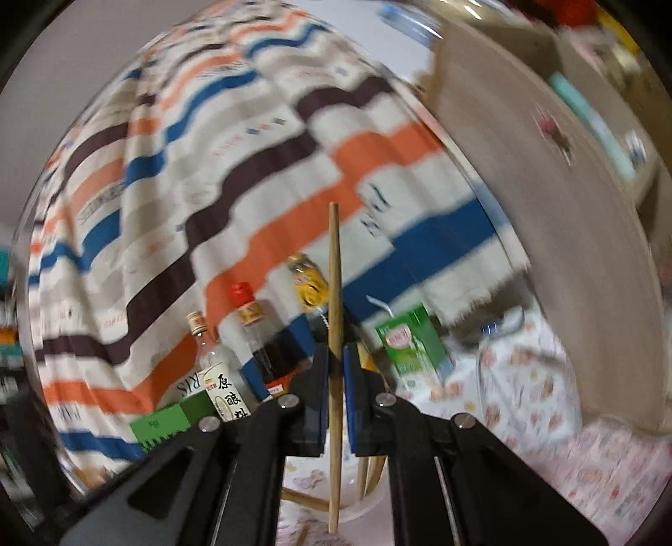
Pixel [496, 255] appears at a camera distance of 0.284 metres.
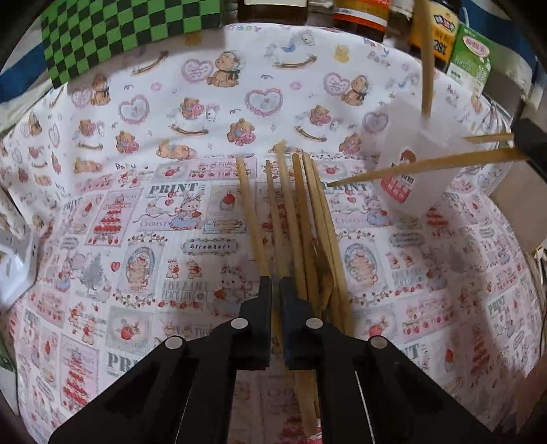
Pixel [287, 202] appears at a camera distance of 0.183 metres.
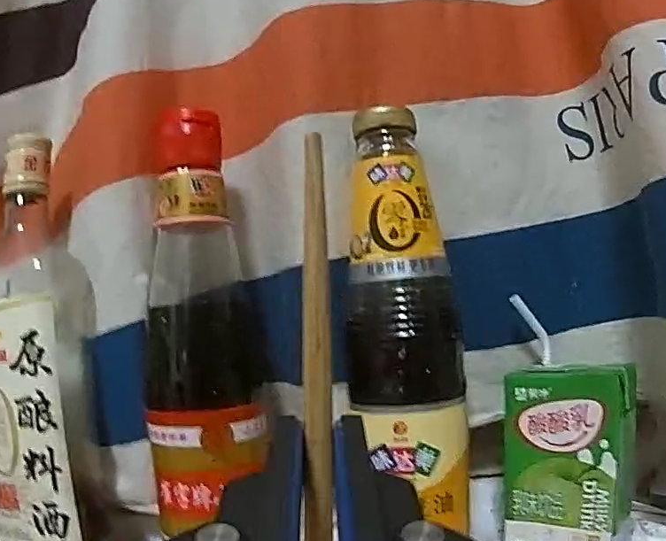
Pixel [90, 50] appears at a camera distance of 0.297 metres.
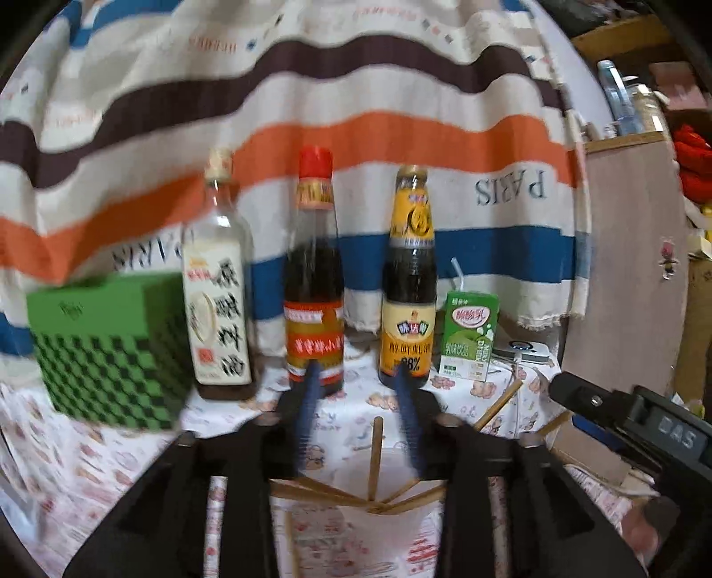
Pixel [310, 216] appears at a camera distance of 0.256 metres.
